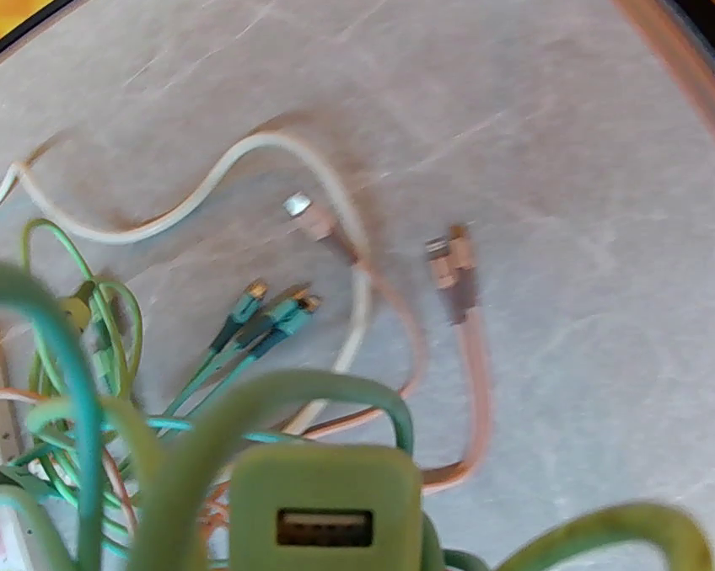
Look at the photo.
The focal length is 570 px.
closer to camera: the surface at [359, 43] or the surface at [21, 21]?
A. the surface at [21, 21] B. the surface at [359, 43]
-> B
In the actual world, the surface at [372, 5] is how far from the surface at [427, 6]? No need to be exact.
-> 0.03 m.
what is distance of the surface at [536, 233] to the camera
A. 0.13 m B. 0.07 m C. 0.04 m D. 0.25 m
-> D
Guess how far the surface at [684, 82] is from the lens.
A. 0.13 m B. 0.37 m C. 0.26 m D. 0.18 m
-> C
